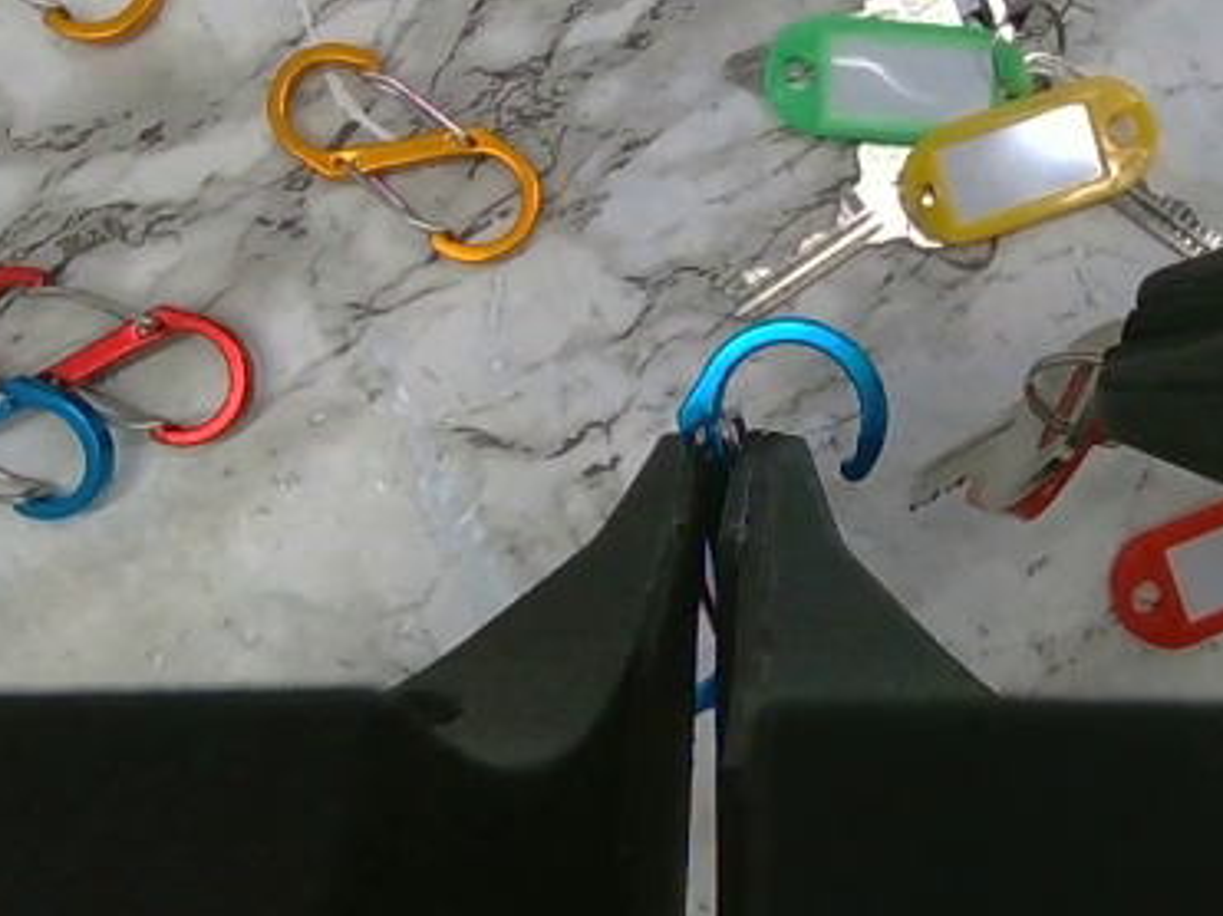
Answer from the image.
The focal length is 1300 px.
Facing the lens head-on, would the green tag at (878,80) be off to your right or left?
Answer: left
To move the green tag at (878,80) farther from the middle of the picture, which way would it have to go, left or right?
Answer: right
